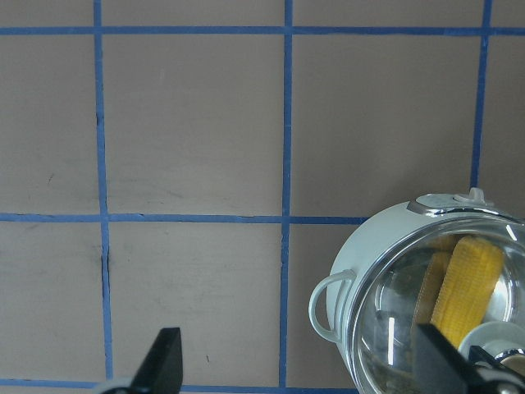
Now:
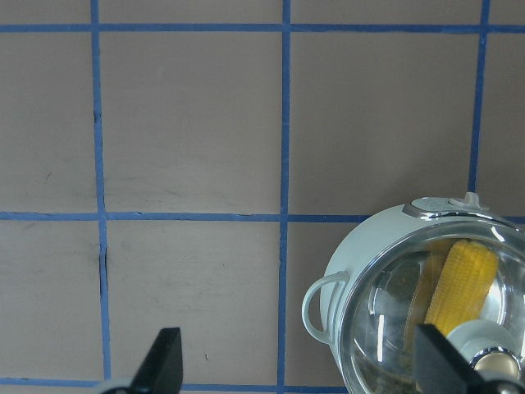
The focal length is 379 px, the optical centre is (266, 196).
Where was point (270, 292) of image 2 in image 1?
[272, 294]
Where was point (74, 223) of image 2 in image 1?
[76, 225]
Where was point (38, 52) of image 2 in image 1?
[41, 54]
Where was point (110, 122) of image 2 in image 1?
[113, 124]
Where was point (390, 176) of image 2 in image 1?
[391, 178]
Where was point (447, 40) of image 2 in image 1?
[448, 42]
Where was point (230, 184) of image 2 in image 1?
[232, 185]
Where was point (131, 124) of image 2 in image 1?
[134, 126]
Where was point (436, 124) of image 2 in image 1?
[438, 126]
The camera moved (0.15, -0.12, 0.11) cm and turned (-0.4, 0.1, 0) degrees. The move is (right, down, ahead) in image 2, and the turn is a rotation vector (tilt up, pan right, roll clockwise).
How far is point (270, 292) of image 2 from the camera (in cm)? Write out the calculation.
Match in image 1: (272, 294)
Lens distortion: small
Without the rotation = (272, 294) rotated by (0.4, -0.1, 0) degrees = (271, 291)
Disparity in x = 271 - 270 = 1 px, too small to triangulate
Depth by eye: about 50.7 cm
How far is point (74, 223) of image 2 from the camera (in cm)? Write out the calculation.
Match in image 1: (76, 225)
Lens distortion: small
Without the rotation = (76, 225) rotated by (0.4, -0.1, 0) degrees = (75, 222)
Disparity in x = 75 - 74 = 1 px, too small to triangulate
Depth by eye: about 50.2 cm
